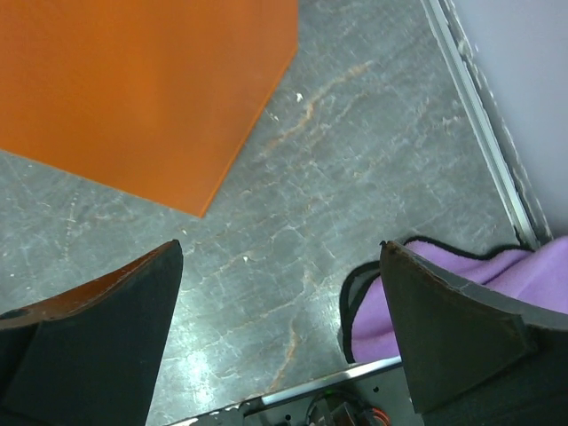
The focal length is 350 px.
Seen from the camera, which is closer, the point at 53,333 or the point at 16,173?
the point at 53,333

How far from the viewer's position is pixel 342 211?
40.6 cm

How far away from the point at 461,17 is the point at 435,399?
1.733 feet

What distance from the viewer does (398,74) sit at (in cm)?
42.1

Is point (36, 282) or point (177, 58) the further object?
point (36, 282)

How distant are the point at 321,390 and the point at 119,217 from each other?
1.013 ft

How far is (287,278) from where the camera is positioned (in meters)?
0.400

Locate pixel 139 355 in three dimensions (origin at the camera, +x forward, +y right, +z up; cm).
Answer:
(10.7, -4.5, -4.4)

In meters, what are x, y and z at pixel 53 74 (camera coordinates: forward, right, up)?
(0.134, -0.090, 0.055)

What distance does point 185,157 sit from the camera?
0.287 meters

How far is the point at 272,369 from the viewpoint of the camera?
39.0cm

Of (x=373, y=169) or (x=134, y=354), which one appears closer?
(x=134, y=354)

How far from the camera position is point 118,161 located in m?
0.203

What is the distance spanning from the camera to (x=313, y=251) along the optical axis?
0.402 m

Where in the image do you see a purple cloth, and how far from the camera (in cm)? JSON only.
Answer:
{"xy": [536, 277], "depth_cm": 35.5}

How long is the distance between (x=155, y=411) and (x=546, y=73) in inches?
22.28

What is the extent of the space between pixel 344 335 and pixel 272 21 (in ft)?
1.069

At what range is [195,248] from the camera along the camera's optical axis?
408 mm
